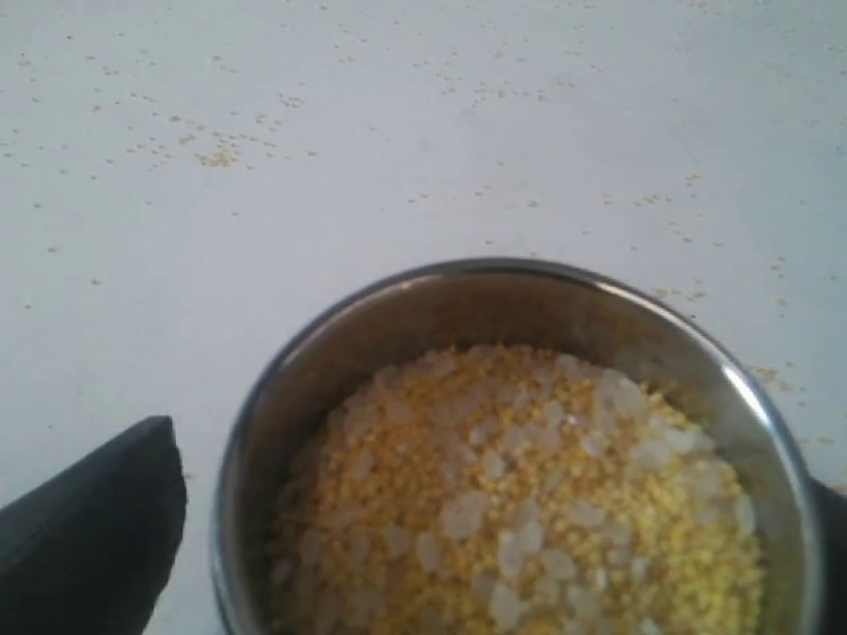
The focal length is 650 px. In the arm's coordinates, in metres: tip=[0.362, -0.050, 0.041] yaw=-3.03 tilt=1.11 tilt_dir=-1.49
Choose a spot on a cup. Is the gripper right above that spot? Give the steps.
Cup: at (399, 298)
Where the gripper would land: (431, 462)
Error right in the picture ≈ -0.008 m
Error up in the picture ≈ 0.004 m
Picture right, in the arm's axes = (cos(yaw), sin(yaw)) = (cos(-3.03), sin(-3.03)) = (-0.994, -0.111)
Picture up, in the arm's axes = (-sin(yaw), cos(yaw)) = (0.111, -0.994)
Move = error right × picture right + error up × picture up = -0.008 × (-0.994, -0.111) + 0.004 × (0.111, -0.994) = (0.008, -0.003) m
Goal = tip + move = (0.362, -0.050) + (0.008, -0.003) = (0.370, -0.053) m
Distance to move = √(0.008² + (-0.003)²) = 0.009 m
Lined up (within 0.02 m)? 0.009 < 0.02, so yes
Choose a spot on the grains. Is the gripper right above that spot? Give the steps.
Grains: at (530, 503)
Where the gripper would land: (431, 462)
Error right in the picture ≈ 0.010 m
Error up in the picture ≈ -0.022 m
Picture right, in the arm's axes = (cos(yaw), sin(yaw)) = (cos(-3.03), sin(-3.03)) = (-0.994, -0.111)
Picture up, in the arm's axes = (-sin(yaw), cos(yaw)) = (0.111, -0.994)
Move = error right × picture right + error up × picture up = 0.010 × (-0.994, -0.111) + (-0.022) × (0.111, -0.994) = (-0.012, 0.021) m
Goal = tip + move = (0.362, -0.050) + (-0.012, 0.021) = (0.350, -0.029) m
Distance to move = √((-0.012)² + 0.021²) = 0.024 m
Lined up (within 0.02 m)? 0.024 ≥ 0.02, so no
